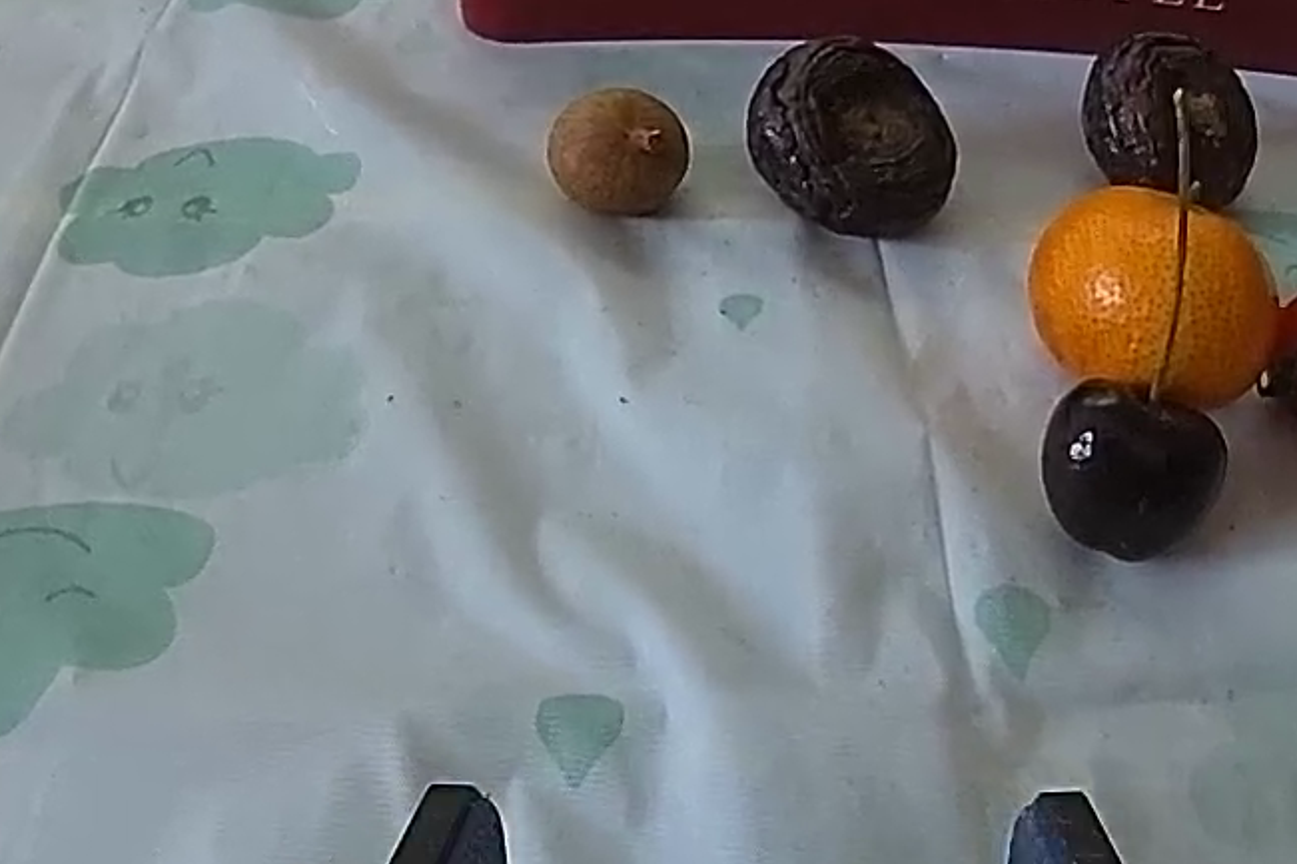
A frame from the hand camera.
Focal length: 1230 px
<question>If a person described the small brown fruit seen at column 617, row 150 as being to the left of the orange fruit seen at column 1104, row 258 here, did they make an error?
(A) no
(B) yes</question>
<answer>(A)</answer>
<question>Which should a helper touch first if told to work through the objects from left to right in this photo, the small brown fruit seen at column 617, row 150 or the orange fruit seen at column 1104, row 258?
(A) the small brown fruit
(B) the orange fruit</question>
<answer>(A)</answer>
